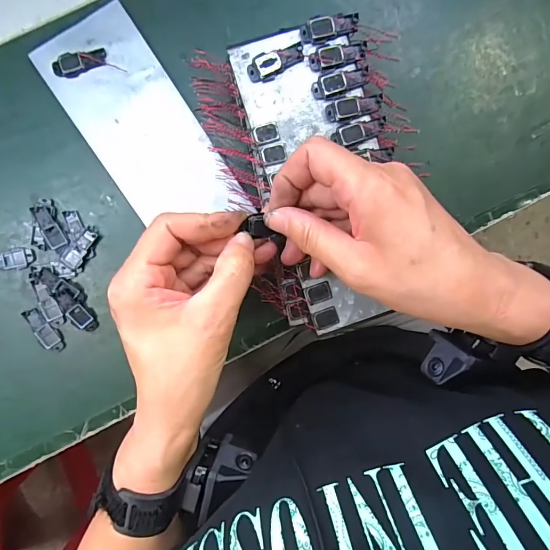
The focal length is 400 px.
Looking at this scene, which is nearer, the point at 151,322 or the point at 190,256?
the point at 151,322

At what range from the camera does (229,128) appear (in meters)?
0.318

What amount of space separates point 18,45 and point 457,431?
0.402 metres

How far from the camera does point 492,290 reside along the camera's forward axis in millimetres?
198

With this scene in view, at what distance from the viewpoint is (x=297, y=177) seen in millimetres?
218

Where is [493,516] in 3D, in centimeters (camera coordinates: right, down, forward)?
(9.6, 10.6, 17.4)

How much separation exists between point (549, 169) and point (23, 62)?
43.9 centimetres

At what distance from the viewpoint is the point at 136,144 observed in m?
0.312

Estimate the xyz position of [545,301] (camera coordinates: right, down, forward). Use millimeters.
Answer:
(140, 14, 205)

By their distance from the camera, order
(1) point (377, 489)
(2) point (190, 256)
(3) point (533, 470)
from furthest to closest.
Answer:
(2) point (190, 256) > (1) point (377, 489) > (3) point (533, 470)

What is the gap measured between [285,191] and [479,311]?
11.8 centimetres

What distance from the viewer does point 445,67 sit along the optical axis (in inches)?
13.08

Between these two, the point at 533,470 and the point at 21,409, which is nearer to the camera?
the point at 533,470

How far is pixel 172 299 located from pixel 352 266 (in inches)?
3.84

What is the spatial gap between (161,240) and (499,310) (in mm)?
177

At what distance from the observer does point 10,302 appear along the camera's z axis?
31.7 cm

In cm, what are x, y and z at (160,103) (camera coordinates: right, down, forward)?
(-8.9, -13.4, 31.1)

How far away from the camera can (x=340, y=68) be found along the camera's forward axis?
0.266 meters

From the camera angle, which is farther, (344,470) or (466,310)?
(344,470)

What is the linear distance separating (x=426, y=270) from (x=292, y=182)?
0.085m

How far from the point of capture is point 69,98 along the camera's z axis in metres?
0.307

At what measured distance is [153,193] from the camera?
0.318m

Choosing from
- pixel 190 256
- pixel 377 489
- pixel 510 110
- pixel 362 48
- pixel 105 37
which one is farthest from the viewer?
pixel 510 110
